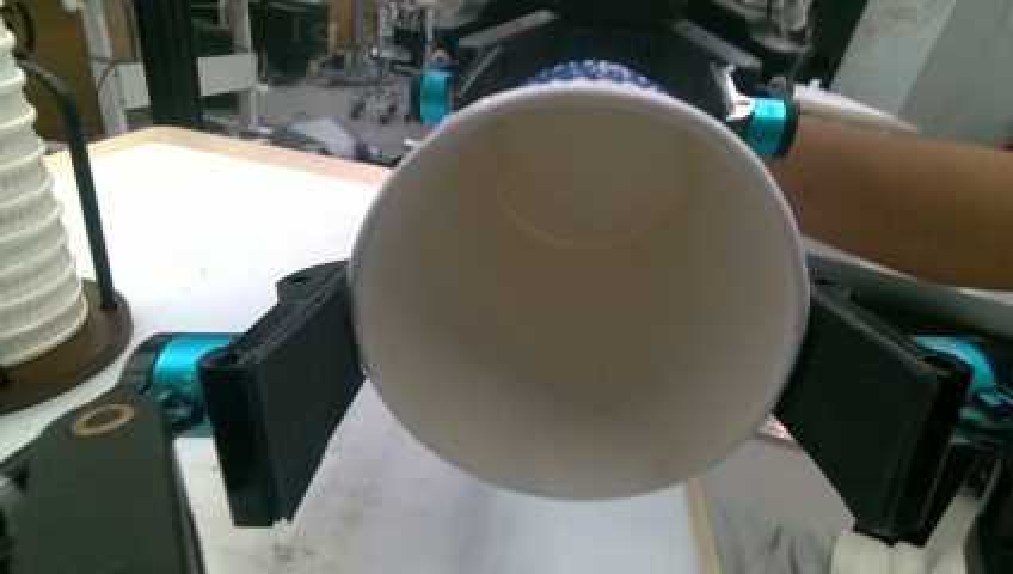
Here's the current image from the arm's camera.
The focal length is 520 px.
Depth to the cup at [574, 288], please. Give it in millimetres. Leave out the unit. 139
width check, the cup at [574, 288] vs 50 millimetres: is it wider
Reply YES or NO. YES.
